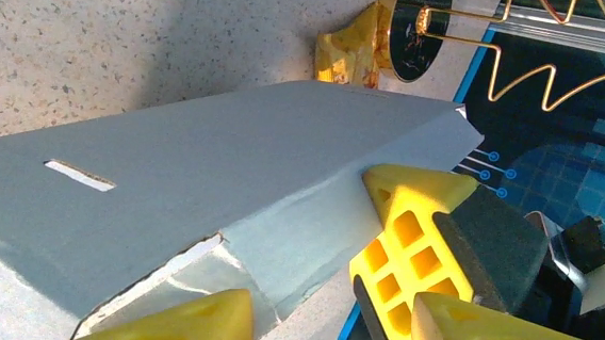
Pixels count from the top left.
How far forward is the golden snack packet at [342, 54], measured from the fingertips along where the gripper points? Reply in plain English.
For the fingertips to be even with the golden snack packet at [342, 54], the arm must advance 12.7 inches.
